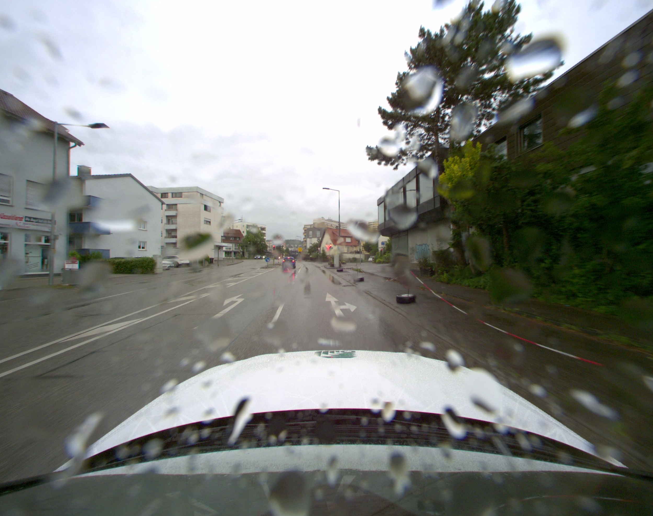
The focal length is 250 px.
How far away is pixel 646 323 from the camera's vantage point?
4.61m

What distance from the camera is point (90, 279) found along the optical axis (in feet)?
50.3

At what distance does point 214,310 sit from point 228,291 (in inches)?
152

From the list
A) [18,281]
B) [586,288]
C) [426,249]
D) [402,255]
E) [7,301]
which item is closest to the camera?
[586,288]

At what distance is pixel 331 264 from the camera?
34.0m

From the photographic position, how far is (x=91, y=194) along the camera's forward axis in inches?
1065

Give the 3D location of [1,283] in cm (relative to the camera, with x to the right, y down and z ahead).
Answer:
(-1356, 104, 1093)

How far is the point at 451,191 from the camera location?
31.3ft

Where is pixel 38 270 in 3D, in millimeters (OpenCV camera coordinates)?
(-18372, 769, 16641)

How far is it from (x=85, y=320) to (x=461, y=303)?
9.82 metres

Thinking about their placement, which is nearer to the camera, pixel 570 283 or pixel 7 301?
pixel 570 283

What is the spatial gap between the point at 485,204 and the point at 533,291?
303cm

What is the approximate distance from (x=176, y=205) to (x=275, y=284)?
162ft

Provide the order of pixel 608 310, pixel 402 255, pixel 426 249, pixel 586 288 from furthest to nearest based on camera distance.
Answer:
1. pixel 402 255
2. pixel 426 249
3. pixel 586 288
4. pixel 608 310

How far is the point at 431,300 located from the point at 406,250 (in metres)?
17.9

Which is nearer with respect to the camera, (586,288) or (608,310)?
(608,310)

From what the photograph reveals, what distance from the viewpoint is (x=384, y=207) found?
2508 cm

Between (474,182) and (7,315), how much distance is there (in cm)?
1386

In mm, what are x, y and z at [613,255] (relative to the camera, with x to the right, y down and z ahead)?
(8284, -72, 7160)

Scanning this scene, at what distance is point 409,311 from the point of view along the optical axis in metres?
6.45

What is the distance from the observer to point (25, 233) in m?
15.7

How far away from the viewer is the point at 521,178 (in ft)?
24.9

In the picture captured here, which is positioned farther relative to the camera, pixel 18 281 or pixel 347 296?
pixel 18 281
